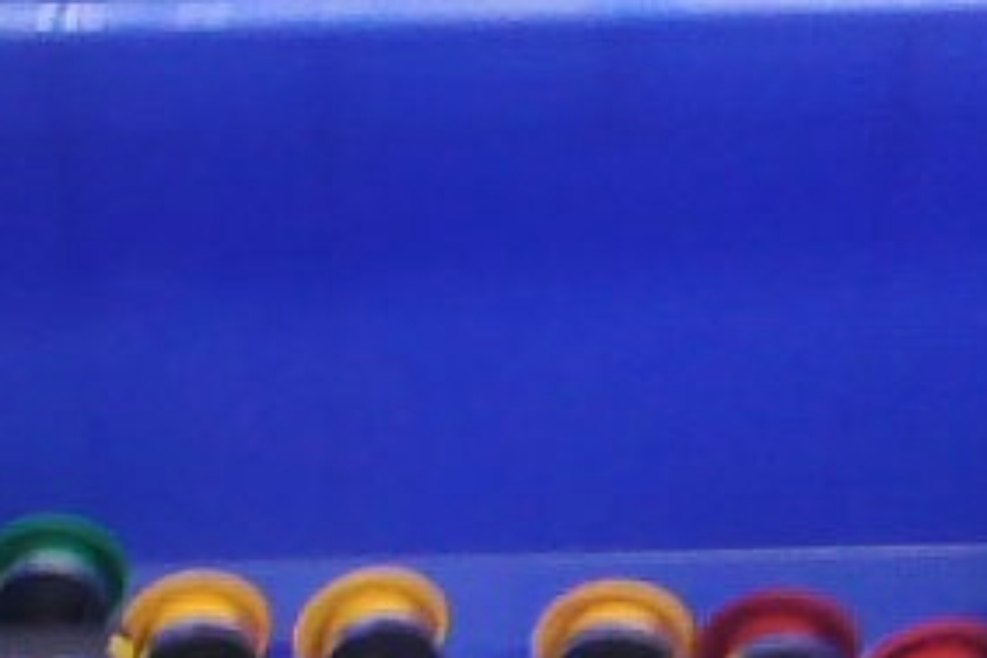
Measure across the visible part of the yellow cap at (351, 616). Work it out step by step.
True span ~ 3.7 cm
Edge pixels: (296, 629), (443, 596)
Span in the image = sqrt((443 - 296)**2 + (629 - 596)**2) = 151 px
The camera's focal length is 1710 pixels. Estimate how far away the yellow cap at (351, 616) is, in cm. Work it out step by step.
Distance = focal length * true span / span in the image = 1710 * 3.7 / 151 = 41.9 cm
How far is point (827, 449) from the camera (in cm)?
46.9
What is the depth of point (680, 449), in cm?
46.9
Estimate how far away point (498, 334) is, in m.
0.451
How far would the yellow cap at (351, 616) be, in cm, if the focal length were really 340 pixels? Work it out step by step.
Distance = focal length * true span / span in the image = 340 * 3.7 / 151 = 8.3 cm
